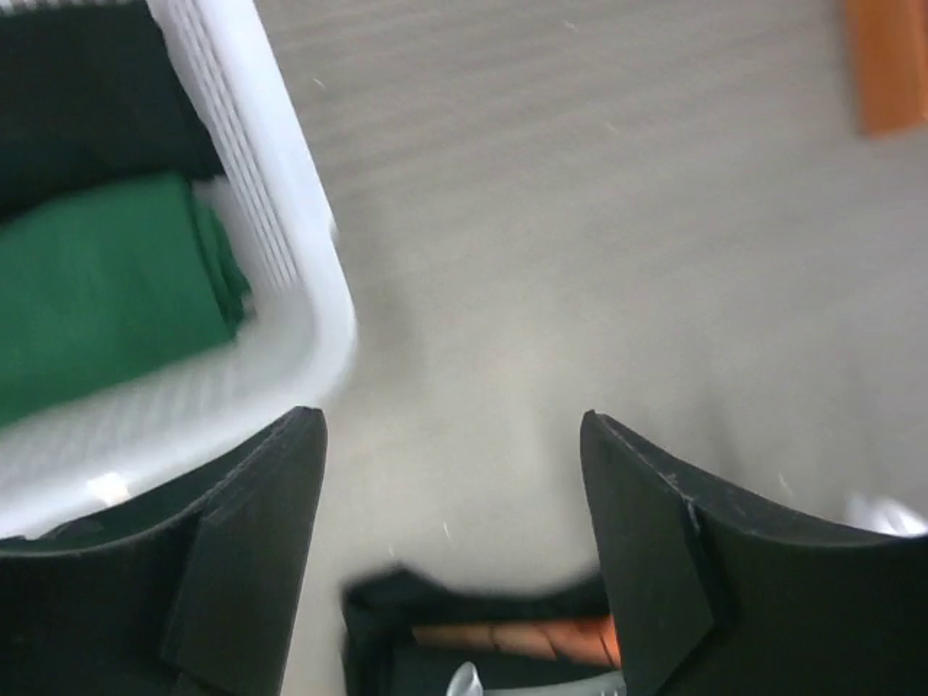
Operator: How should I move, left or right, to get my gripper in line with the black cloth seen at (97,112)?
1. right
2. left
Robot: 2
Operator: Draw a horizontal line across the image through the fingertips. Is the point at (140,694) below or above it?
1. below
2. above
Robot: 1
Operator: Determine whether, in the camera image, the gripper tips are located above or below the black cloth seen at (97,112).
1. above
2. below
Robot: 2
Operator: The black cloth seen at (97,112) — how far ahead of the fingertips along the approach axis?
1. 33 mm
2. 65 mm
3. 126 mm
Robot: 3
